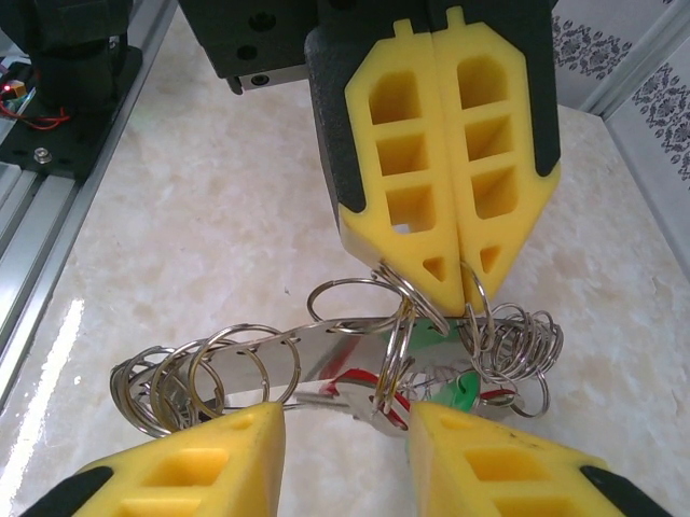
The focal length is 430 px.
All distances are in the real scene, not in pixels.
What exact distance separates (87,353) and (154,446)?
277 millimetres

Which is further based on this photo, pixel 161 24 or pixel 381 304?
pixel 161 24

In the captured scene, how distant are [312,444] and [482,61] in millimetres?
288

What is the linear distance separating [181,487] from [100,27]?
1.307 feet

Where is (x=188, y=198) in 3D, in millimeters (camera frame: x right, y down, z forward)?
(-147, -60, 396)

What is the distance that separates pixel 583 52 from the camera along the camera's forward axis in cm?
71.2

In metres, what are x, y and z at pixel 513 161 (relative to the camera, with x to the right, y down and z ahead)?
(0.037, -0.022, 0.092)

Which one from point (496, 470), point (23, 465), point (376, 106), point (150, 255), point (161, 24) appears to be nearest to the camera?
point (496, 470)

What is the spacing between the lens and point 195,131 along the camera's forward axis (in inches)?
17.48

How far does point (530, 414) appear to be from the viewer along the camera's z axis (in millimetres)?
375

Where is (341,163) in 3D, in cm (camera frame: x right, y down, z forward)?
(-0.1, -2.1, 8.9)

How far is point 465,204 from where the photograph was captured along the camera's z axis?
0.09m

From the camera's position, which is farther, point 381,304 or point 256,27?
point 381,304

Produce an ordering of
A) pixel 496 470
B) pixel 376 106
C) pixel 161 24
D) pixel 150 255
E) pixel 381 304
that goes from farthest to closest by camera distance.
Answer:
pixel 161 24, pixel 381 304, pixel 150 255, pixel 376 106, pixel 496 470

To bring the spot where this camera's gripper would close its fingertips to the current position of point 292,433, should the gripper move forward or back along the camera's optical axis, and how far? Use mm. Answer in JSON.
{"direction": "forward", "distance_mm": 216}

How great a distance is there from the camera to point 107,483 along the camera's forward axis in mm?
60

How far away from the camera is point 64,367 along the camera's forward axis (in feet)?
0.95

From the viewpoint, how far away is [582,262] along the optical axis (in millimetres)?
513

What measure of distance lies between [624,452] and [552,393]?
0.08 metres

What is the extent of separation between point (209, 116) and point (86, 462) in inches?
13.72

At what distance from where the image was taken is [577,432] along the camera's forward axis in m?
0.38

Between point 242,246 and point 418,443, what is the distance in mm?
325

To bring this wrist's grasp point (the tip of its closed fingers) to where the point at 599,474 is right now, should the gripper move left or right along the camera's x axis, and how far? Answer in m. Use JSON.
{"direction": "right", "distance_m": 0.037}

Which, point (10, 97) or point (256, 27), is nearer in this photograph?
point (256, 27)

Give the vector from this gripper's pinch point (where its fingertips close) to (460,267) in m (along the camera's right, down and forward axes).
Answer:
(0.026, -0.034, 0.003)

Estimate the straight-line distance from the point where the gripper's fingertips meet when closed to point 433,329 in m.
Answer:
0.03

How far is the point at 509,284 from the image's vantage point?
457 mm
